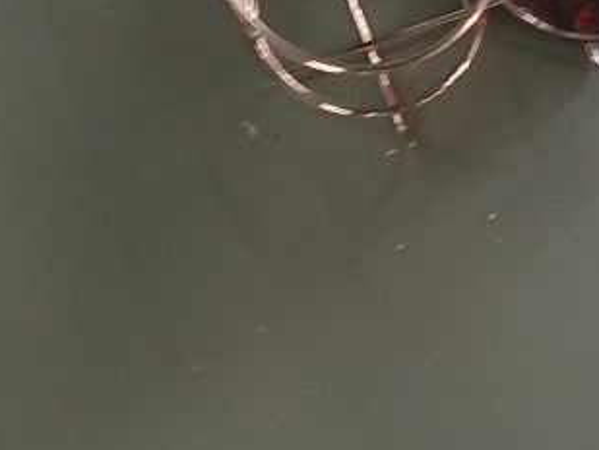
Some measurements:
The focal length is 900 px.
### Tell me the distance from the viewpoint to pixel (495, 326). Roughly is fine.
0.37 meters from the camera.

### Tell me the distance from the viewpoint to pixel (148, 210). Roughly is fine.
0.39 meters from the camera.

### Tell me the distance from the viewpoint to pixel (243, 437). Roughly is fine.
0.37 meters from the camera.

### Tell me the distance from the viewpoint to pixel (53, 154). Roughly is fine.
0.39 meters from the camera.

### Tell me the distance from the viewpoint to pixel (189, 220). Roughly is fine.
0.38 meters from the camera.

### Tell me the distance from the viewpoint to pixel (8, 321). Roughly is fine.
0.39 meters from the camera.

